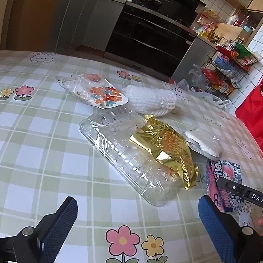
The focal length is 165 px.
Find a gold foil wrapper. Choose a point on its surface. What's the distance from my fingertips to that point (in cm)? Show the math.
Where the fingertips would meet: pixel (136, 194), depth: about 13.1 cm
Gold foil wrapper: pixel (164, 147), depth: about 23.1 cm
Forward = object depth - fingertip depth = 23.1 - 13.1 = 10.0 cm
Right of the fingertips: about 4.0 cm
Down from the fingertips: about -4.0 cm
Straight-line distance = sqrt(forward^2 + right^2 + down^2) = sqrt(10.0^2 + 4.0^2 + (-4.0)^2) = 11.5 cm
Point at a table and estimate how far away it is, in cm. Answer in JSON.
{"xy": [4, 147], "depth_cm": 17.5}
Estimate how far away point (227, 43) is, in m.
1.256
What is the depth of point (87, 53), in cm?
168.1
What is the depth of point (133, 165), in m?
0.227
